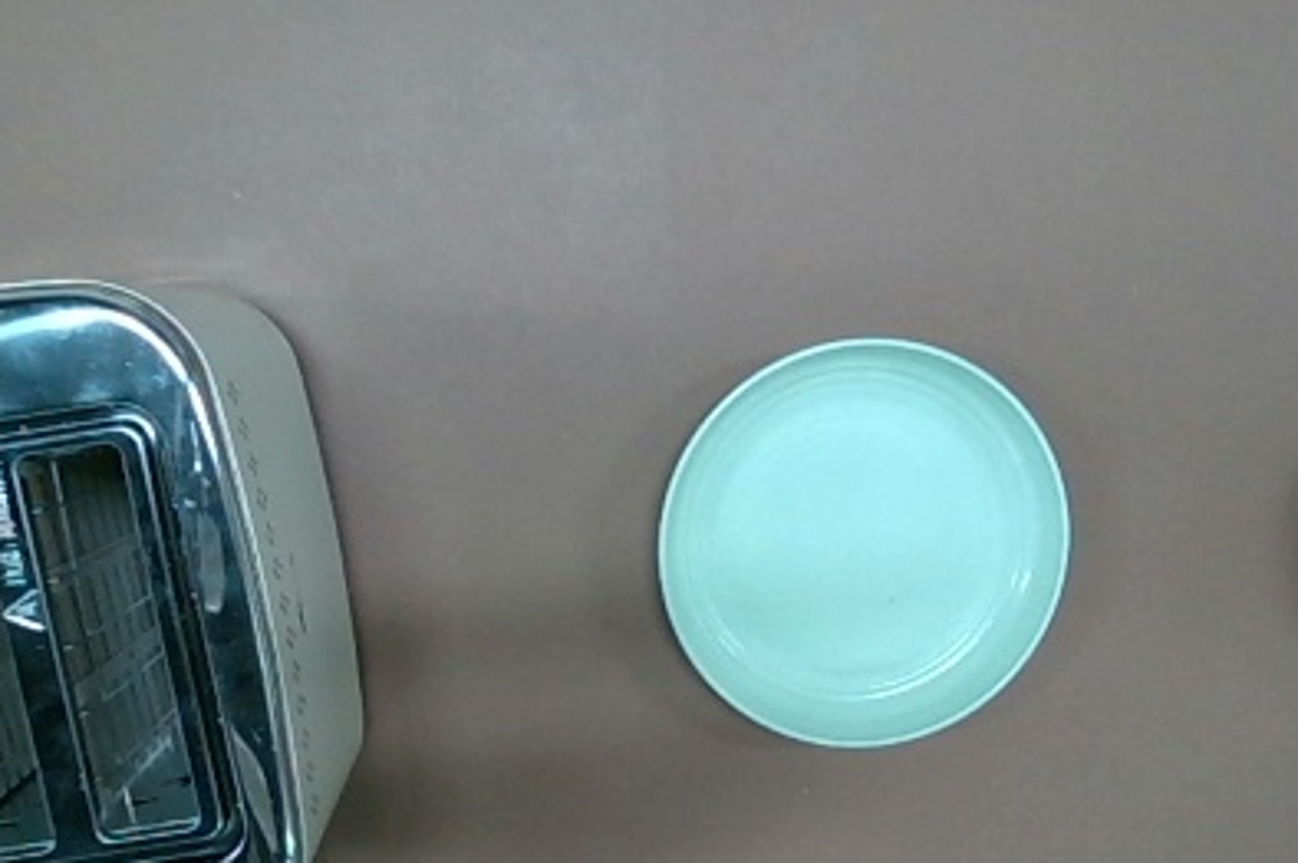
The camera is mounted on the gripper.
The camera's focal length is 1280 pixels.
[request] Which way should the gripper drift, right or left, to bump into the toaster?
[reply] left
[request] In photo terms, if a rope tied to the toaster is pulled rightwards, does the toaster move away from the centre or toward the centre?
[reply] toward the centre
